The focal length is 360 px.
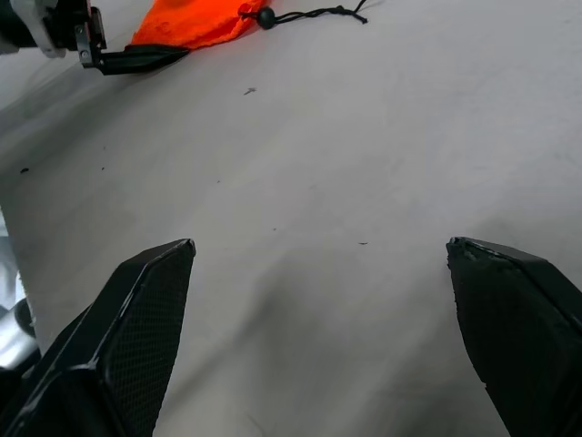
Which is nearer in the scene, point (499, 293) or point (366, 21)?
point (499, 293)

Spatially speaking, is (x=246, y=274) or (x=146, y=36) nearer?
(x=246, y=274)

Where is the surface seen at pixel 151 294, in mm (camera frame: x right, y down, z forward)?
(-27, 15, 72)

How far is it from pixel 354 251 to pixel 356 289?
0.052 feet

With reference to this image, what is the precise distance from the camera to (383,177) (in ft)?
0.493

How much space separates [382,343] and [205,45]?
0.966ft

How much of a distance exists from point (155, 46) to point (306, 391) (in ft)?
1.029

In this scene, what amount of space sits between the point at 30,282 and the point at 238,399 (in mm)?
146

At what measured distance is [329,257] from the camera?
0.136 meters

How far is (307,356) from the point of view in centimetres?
11.6

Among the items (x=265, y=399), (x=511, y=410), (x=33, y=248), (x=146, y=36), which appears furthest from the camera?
(x=146, y=36)

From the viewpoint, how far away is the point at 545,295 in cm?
6.4

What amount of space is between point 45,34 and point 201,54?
12.2cm

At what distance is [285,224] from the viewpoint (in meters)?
0.153

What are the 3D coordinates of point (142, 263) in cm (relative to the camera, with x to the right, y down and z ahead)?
(-3.0, 1.0, 7.6)

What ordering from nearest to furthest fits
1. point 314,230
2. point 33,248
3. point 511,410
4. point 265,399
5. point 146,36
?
1. point 511,410
2. point 265,399
3. point 314,230
4. point 33,248
5. point 146,36

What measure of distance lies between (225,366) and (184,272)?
0.048m

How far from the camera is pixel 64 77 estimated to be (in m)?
0.386

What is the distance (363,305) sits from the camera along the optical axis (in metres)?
0.120

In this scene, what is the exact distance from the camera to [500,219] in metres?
0.121

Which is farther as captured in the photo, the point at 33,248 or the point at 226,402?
the point at 33,248

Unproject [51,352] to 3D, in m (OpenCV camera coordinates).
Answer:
(-0.038, 0.022, 0.058)

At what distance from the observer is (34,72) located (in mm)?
436
